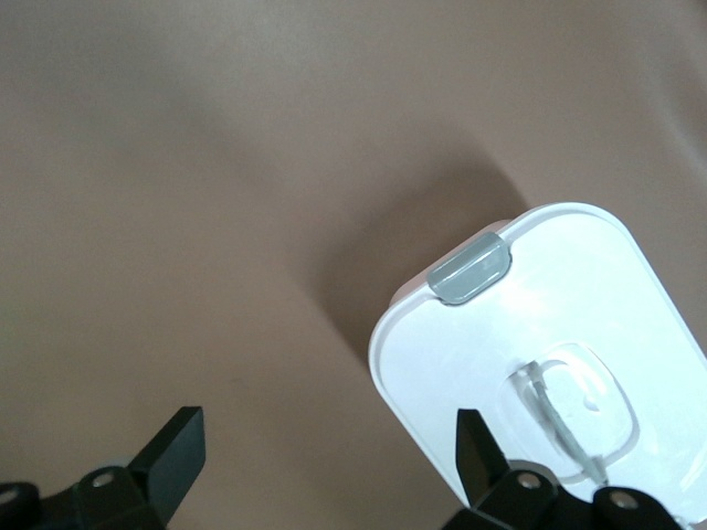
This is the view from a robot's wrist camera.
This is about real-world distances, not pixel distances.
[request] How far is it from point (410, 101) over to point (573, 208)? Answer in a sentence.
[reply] It comes to 0.212 m.
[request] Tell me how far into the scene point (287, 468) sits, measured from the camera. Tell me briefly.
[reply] Maybe 0.540 m.
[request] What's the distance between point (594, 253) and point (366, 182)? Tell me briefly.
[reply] Around 0.237 m.
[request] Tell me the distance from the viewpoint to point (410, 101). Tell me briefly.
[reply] Somewhere near 0.452 m.
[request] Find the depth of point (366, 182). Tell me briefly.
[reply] Estimated at 0.469 m.
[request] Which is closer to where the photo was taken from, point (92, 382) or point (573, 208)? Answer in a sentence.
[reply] It looks like point (573, 208) is nearer.
